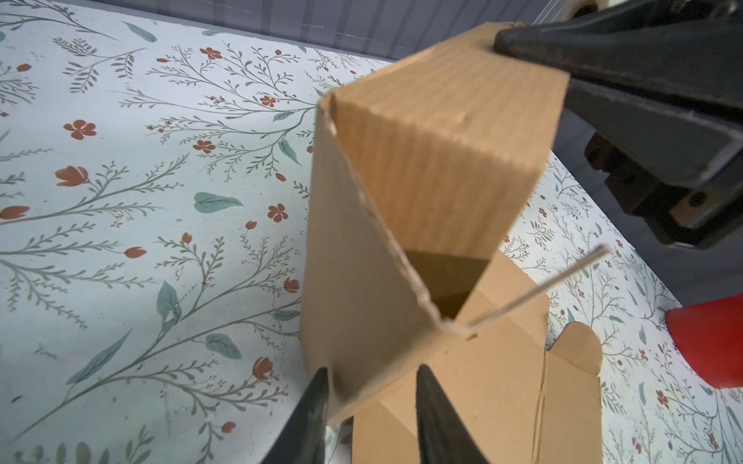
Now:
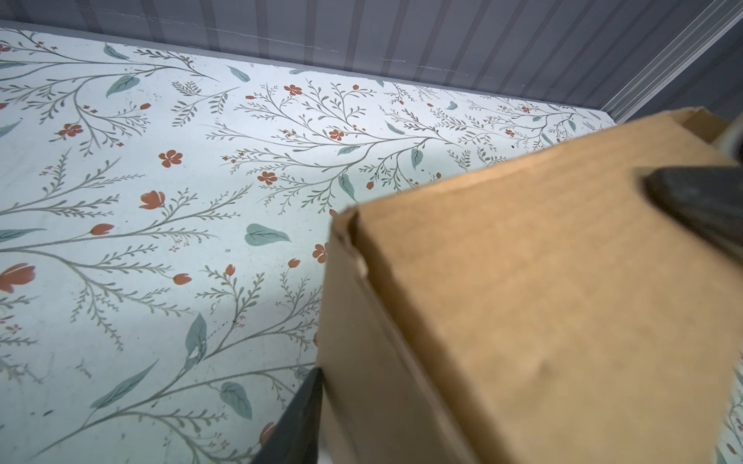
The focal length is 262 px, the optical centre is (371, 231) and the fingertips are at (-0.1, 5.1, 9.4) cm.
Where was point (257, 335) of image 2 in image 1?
[229, 291]
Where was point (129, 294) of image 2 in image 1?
[76, 275]
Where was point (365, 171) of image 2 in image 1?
[303, 136]
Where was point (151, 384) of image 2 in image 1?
[131, 350]
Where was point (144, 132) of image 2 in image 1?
[33, 99]
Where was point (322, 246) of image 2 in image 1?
[275, 206]
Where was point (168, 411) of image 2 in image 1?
[156, 369]
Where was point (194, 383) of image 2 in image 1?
[176, 342]
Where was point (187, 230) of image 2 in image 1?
[127, 204]
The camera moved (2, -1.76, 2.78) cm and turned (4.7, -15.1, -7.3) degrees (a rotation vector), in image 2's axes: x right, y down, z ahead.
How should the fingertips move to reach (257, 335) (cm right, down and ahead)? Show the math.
Match in image 1: (229, 291)
Lens distortion: small
With the camera's turn undone = (229, 291) rotated by (-4.7, 15.1, 7.3) degrees = (300, 294)
Parallax in x = 300 − 257 = 43 px
Pixels from centre = 300 − 371 = -71 px
Depth = (focal length × move right − pixels from centre × move ahead) ÷ parallax = (262 × 2 − (-71) × 2.78) ÷ 43 = (524 − (-197.38)) ÷ 43 = 721.38 ÷ 43 = 16.8 cm
Right of the camera ≈ -7.4 cm
Down from the camera ≈ 6.3 cm
From the fingertips = (right, down, depth) − fingertips = (-7.4, 6.3, 16.8) − (-0.1, 5.1, 9.4) = (-7.3, 1.2, 7.4) cm
Between the fingers? no
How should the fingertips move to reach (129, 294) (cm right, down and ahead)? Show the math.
Match in image 1: (76, 275)
Lens distortion: small
With the camera's turn undone = (76, 275) rotated by (-4.7, 15.1, 7.3) degrees = (193, 259)
Parallax in x = 193 − 129 = 64 px
Pixels from centre = 193 − 371 = -178 px
Depth = (focal length × move right − pixels from centre × move ahead) ÷ parallax = (262 × 2 − (-178) × 2.78) ÷ 64 = (524 − (-494.84)) ÷ 64 = 1018.84 ÷ 64 = 15.9 cm
Right of the camera ≈ -14.8 cm
Down from the camera ≈ 3.6 cm
From the fingertips = (right, down, depth) − fingertips = (-14.8, 3.6, 15.9) − (-0.1, 5.1, 9.4) = (-14.7, -1.5, 6.5) cm
Between the fingers? no
